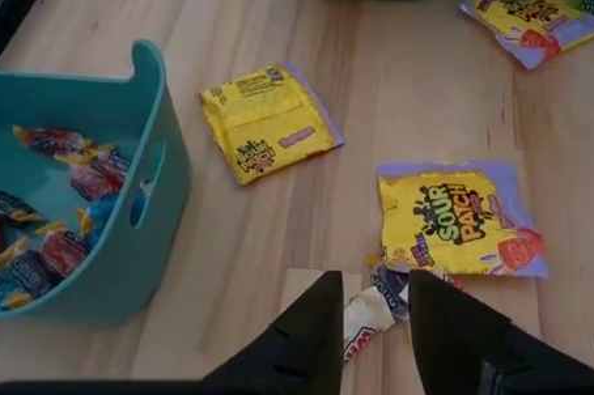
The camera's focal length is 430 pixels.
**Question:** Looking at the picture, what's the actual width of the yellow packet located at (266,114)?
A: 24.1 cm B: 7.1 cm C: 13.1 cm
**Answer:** B

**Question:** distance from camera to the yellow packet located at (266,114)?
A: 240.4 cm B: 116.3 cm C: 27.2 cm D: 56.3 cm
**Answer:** C

